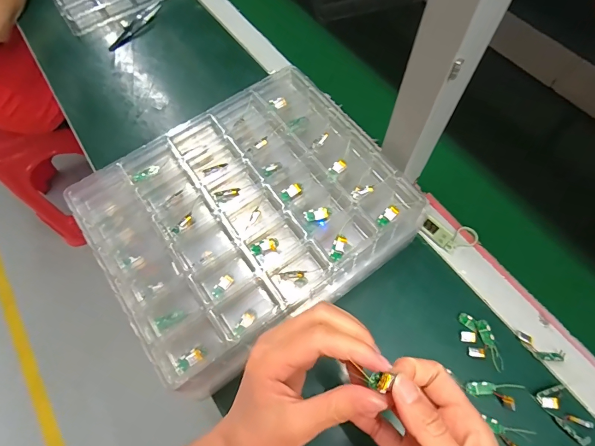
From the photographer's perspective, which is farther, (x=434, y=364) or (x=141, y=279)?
(x=141, y=279)

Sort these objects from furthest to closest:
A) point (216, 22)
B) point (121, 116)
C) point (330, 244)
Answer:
1. point (216, 22)
2. point (121, 116)
3. point (330, 244)

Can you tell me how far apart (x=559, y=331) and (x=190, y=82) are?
603 millimetres

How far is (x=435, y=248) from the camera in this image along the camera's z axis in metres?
0.424

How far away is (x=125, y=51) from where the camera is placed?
0.585 meters

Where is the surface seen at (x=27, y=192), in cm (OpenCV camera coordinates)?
(-76.1, -8.5, 98.9)

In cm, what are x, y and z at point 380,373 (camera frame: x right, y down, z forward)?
(4.9, 8.9, 20.6)

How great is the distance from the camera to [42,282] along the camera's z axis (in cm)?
124.4

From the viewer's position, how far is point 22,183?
3.151 feet

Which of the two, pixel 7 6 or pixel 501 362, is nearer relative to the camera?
pixel 501 362

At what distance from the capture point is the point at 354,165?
39.9 cm

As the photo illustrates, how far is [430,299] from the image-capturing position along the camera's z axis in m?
0.397

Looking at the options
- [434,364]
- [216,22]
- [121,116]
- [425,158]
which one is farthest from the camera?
[216,22]

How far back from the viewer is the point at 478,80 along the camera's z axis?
33.89 inches

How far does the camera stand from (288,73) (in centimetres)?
42.6

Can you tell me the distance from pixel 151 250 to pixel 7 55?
25.23 inches

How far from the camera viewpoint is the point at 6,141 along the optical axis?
2.788ft

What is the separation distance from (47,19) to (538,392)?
0.918m

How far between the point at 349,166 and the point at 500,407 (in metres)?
0.289

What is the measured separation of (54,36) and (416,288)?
727 mm

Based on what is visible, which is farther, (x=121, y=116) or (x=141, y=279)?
(x=121, y=116)

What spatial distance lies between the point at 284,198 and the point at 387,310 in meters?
0.172

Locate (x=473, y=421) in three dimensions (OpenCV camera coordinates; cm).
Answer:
(10.3, 11.6, 20.5)
